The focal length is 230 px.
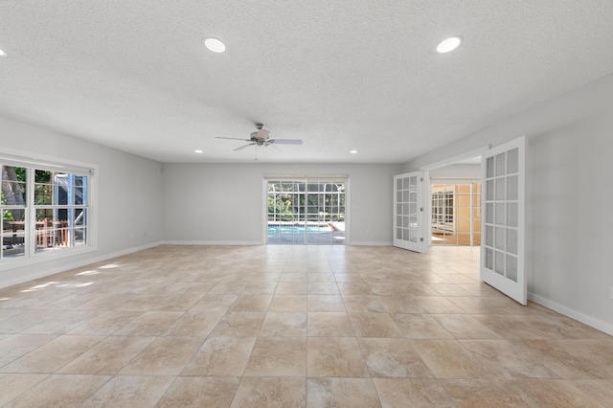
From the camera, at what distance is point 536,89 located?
96.3 inches

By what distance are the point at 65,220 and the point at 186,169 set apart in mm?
3066

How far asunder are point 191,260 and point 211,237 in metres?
1.98

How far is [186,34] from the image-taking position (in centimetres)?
165

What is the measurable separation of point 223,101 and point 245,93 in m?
0.36

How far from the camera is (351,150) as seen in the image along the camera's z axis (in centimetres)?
521

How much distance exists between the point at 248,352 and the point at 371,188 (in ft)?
19.1

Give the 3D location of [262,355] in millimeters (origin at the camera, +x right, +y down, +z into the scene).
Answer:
(-350, 1221, 1843)

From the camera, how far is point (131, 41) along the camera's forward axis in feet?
5.67

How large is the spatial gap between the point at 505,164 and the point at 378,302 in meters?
2.54

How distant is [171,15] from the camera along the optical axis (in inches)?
58.8

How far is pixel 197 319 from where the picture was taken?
242 centimetres

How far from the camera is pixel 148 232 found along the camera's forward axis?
6.34 m

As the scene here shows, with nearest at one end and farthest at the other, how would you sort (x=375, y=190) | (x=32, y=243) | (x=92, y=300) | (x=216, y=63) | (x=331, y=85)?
(x=216, y=63)
(x=331, y=85)
(x=92, y=300)
(x=32, y=243)
(x=375, y=190)

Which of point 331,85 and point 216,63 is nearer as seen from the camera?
point 216,63

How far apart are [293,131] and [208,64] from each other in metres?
1.96

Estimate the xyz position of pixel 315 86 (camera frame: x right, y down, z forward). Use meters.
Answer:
(0.10, -1.23, 2.40)

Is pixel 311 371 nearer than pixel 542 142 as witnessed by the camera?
Yes

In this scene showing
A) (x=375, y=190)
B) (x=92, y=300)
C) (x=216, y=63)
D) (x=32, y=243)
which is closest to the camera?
(x=216, y=63)

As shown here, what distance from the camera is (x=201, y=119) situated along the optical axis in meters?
3.32

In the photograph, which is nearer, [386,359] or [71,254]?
[386,359]

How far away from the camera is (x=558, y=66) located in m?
2.03

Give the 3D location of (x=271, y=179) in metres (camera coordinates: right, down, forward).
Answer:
(-1.04, -0.73, 6.84)
